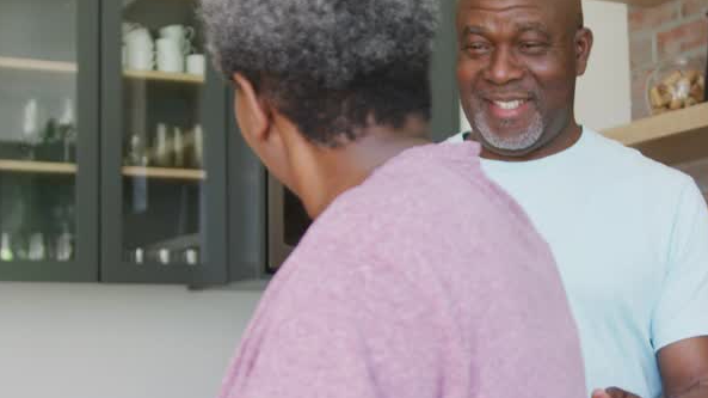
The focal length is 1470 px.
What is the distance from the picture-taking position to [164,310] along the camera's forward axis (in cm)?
434

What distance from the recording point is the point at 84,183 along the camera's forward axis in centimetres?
397

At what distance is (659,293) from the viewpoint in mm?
1816

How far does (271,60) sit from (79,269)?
2.98 m

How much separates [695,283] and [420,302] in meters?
0.97

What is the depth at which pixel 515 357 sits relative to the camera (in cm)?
95

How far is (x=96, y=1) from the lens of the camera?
4055mm

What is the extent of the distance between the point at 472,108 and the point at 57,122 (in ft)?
7.15

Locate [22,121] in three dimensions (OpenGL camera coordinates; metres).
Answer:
(-0.87, 0.20, -3.96)

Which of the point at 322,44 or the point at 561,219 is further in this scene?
the point at 561,219

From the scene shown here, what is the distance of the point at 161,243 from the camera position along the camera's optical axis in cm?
405

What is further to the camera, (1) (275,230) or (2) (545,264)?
(1) (275,230)

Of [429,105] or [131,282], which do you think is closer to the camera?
[429,105]

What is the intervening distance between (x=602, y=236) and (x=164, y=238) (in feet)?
7.78

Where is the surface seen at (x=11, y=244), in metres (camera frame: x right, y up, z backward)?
(-0.88, -0.12, -3.89)

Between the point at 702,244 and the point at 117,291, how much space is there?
2.72m

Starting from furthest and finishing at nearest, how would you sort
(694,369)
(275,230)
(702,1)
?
(275,230), (702,1), (694,369)

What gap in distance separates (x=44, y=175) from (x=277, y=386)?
319 cm

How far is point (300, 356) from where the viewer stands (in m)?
0.87

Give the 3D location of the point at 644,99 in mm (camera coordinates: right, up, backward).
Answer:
(681, 234, -3415)

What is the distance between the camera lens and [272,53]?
1039 millimetres

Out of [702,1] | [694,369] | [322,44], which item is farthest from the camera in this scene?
[702,1]

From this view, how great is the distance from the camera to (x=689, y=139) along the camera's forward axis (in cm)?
301
